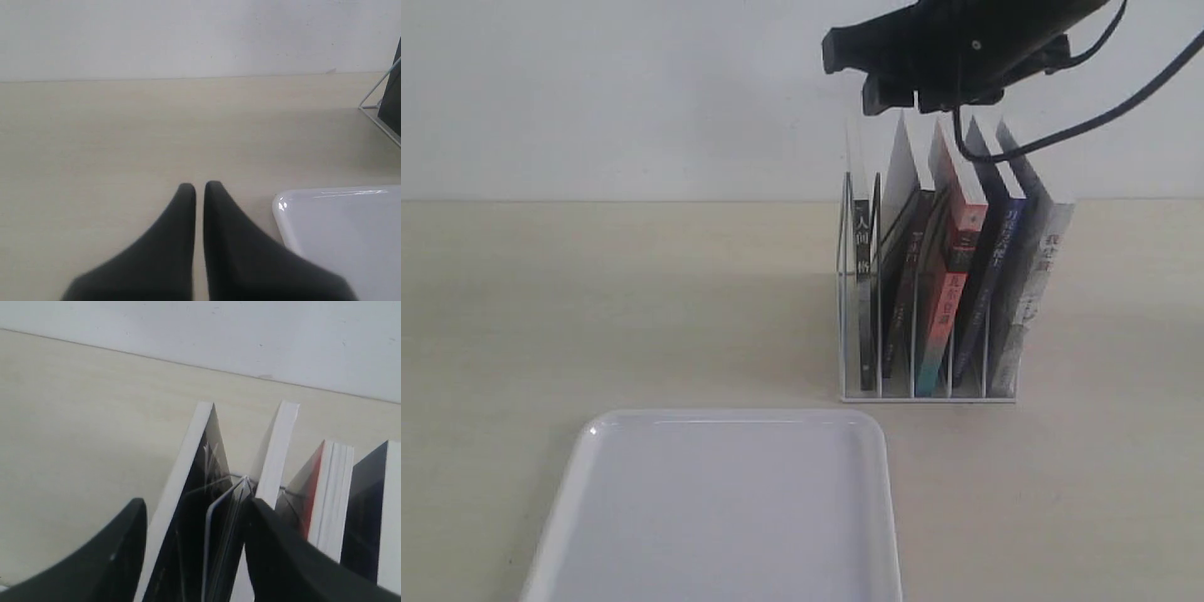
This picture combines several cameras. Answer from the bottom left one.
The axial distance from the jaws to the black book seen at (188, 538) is 6.7 centimetres.
